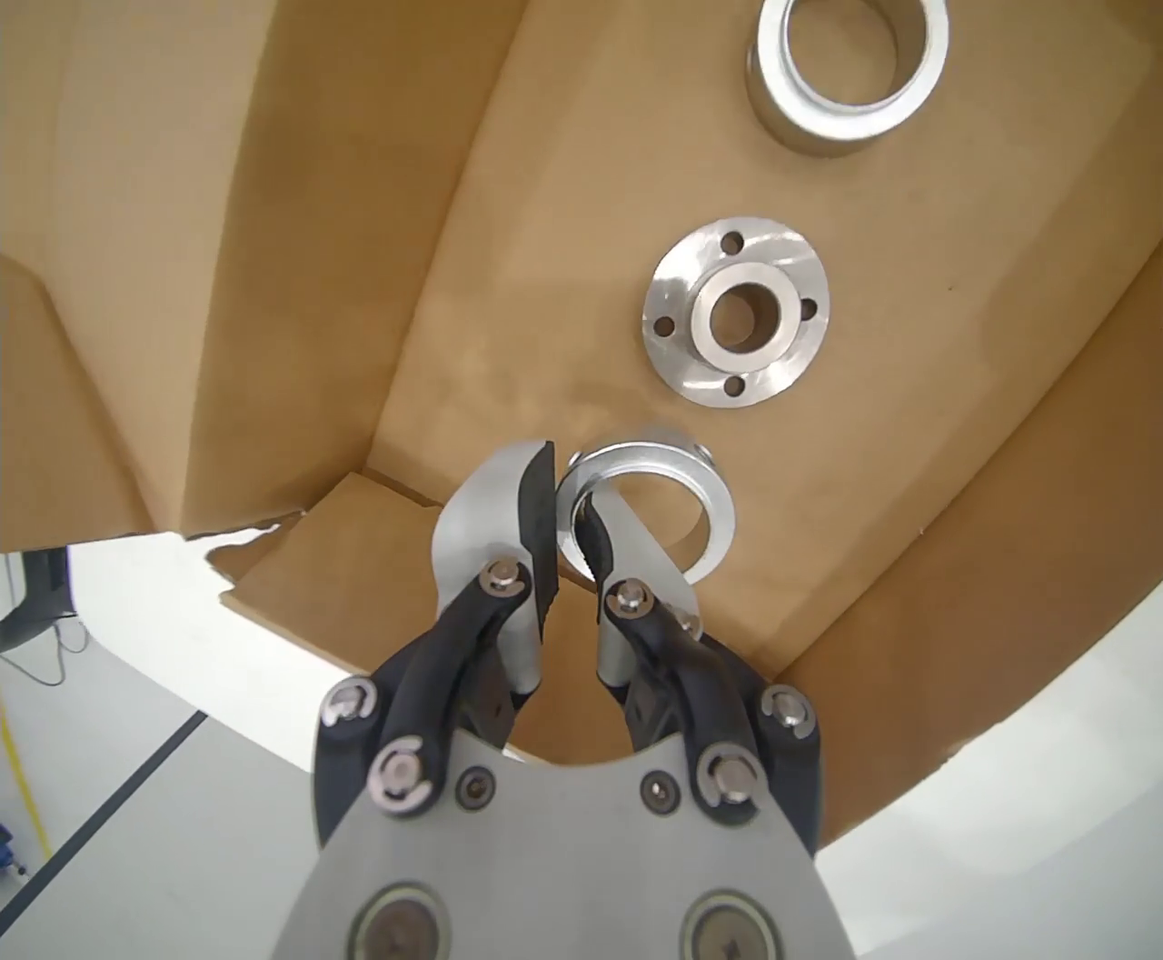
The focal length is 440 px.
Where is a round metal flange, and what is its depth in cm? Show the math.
Pixel: (757, 261)
Edges: (735, 217), (735, 406)
Span in pixels = 406 − 217 = 189 px
True span ≈ 5.6 cm
Depth = focal length × true span / span in pixels = 440 × 5.6 / 189 = 13.0 cm
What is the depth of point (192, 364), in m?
0.105
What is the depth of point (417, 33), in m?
0.093
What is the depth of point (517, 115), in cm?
12.7
